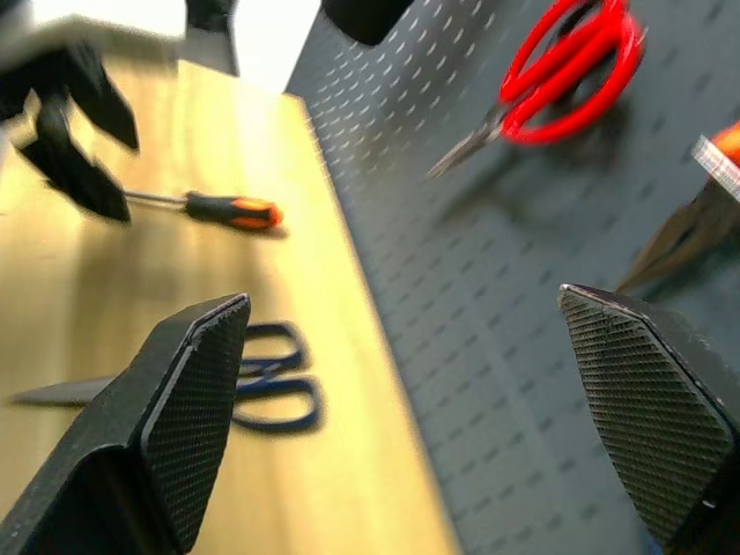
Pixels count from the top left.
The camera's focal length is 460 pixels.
From this photo, how wide is the orange-and-black handle at pixel (x=243, y=213)? In cm, please.
2.7 centimeters

Is it the orange-and-black handle at pixel (x=243, y=213) or the scissors at pixel (x=582, y=46) that's farther from the camera?
the orange-and-black handle

Guess the length of the orange-and-black handle at pixel (x=243, y=213). In cm, please.
8.4 centimeters

